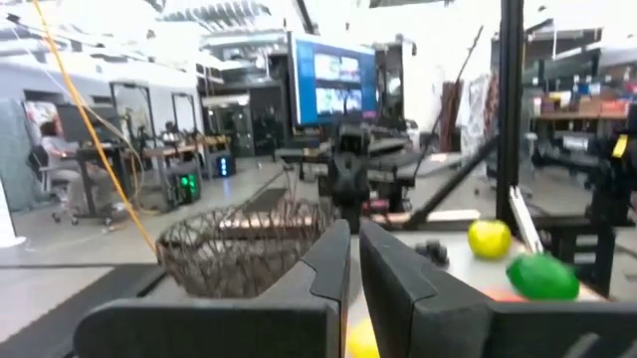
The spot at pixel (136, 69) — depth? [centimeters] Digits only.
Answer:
570.1
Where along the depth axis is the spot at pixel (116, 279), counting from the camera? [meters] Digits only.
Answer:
2.598
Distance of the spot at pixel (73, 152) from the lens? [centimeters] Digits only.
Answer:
435.8
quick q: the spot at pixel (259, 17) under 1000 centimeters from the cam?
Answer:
Yes.
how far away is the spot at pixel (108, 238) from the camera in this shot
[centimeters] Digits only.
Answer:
366.9
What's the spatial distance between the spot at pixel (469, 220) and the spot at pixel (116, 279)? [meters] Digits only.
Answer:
2.801
